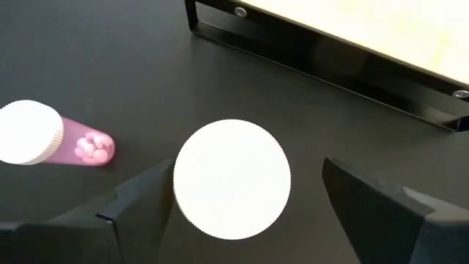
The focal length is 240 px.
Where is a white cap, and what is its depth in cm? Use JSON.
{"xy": [231, 178], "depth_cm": 8.6}
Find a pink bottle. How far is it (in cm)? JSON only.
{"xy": [44, 136], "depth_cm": 9.6}
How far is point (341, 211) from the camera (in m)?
0.094
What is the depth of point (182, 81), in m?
0.167
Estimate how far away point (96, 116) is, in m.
0.161
